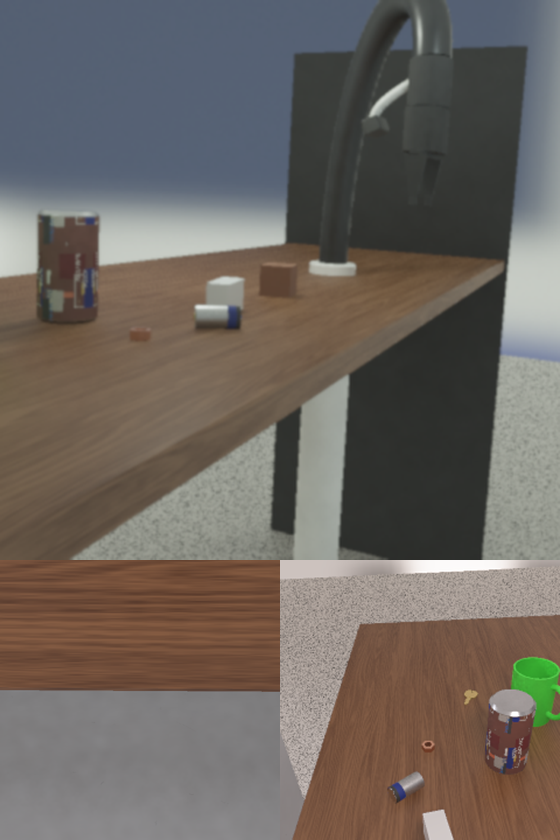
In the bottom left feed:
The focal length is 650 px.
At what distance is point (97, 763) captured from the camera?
0.96 meters

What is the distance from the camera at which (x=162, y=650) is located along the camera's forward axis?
258 mm

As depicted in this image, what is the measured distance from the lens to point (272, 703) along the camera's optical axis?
1.16 m

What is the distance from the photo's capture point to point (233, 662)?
0.848 feet

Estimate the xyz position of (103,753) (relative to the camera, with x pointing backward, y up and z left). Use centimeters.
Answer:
(-98.7, -8.2, 5.5)

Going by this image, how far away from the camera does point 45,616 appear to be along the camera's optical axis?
25.5 cm

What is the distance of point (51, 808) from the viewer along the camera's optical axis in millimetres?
846

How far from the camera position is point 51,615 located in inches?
10.03

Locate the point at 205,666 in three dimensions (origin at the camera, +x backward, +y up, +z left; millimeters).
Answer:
(-260, 14, -26)

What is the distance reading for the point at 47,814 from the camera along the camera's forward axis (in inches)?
32.80

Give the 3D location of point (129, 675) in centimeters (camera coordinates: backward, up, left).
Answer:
(-26.3, 1.0, 0.4)

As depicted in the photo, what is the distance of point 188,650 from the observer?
0.845ft
